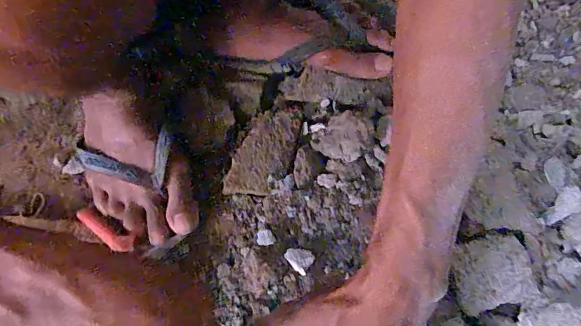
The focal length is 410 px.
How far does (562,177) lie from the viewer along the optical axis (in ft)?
1.174

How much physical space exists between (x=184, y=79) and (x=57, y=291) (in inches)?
12.32

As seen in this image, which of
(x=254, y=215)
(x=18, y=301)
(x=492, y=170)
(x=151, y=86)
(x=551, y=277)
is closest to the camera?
(x=18, y=301)

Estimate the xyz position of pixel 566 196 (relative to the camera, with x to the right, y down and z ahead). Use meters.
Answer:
(0.238, 0.029, 0.342)

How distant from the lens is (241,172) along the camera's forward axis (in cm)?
44.1

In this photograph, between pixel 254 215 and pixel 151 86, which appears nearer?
pixel 254 215

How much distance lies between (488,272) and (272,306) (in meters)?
0.181

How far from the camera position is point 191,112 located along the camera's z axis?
476 mm

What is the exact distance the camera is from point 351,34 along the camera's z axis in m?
0.456

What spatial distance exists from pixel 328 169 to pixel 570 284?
0.238 m

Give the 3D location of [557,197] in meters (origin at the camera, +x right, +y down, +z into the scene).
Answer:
(0.234, 0.030, 0.347)

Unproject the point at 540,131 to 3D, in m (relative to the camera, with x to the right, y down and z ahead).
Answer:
(0.258, -0.033, 0.408)

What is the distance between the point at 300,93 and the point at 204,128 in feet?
0.401

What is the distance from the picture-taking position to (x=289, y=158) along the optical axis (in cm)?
44.9

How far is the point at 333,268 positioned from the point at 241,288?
0.281ft

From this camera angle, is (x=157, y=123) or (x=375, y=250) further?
(x=157, y=123)

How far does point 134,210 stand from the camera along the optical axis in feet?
1.389

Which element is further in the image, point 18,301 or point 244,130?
point 244,130

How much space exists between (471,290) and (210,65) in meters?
0.370

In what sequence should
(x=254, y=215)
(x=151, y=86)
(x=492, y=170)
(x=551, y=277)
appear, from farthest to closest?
(x=151, y=86)
(x=254, y=215)
(x=492, y=170)
(x=551, y=277)

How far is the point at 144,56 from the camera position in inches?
18.19

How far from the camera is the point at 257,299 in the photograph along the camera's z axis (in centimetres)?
36.9

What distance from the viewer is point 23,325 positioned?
214mm
